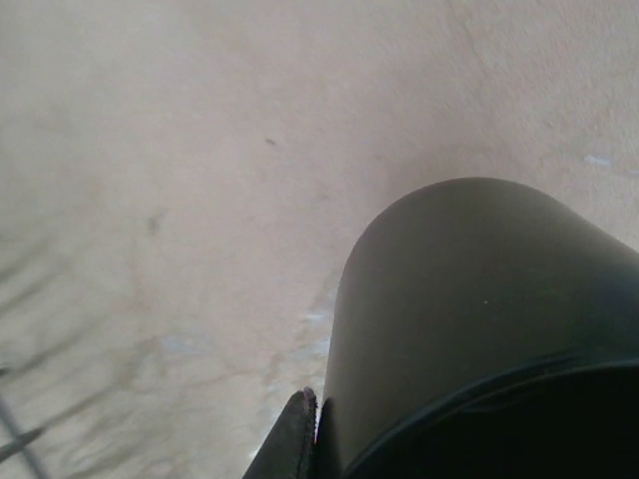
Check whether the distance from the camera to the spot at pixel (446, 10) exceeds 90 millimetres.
yes
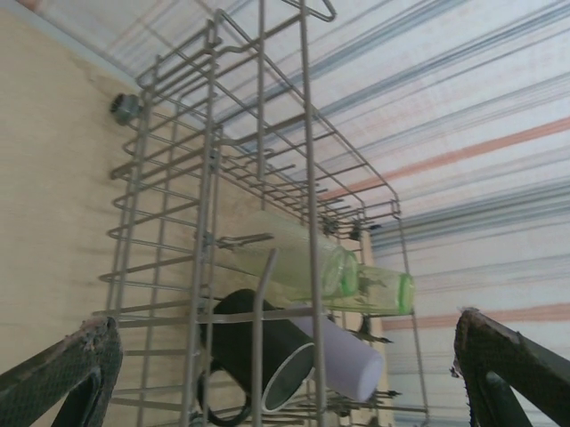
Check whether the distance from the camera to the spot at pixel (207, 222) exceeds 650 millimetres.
no
